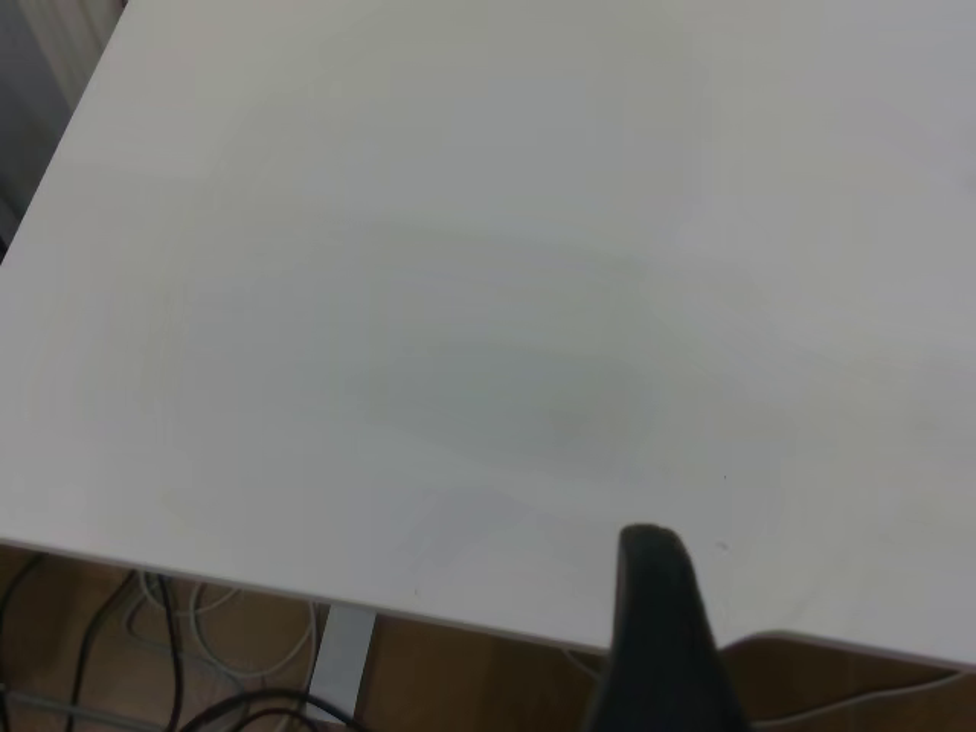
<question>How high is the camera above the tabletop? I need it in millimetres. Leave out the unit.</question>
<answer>452</answer>
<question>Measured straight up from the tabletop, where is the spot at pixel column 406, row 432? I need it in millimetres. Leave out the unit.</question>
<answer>0</answer>
